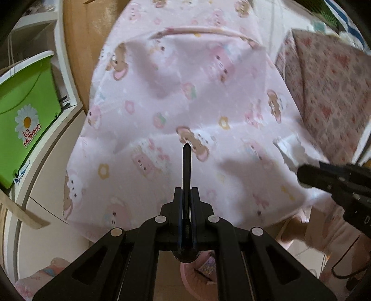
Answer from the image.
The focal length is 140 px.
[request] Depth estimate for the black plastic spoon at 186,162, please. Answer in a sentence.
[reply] The picture puts the black plastic spoon at 186,162 at a depth of 133 millimeters.
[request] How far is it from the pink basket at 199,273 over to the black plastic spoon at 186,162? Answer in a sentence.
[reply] The straight-line distance between the pink basket at 199,273 and the black plastic spoon at 186,162 is 506 millimeters.
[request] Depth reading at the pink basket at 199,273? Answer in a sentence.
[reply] The pink basket at 199,273 lies at roughly 388 millimeters from the camera.
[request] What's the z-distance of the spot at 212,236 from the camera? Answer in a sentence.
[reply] The camera sees the spot at 212,236 at a depth of 69 millimeters.
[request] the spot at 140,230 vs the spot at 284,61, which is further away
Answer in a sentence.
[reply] Between the spot at 140,230 and the spot at 284,61, the more distant from the lens is the spot at 284,61.
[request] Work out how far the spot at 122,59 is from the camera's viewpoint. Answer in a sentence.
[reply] The camera sees the spot at 122,59 at a depth of 194 millimeters.
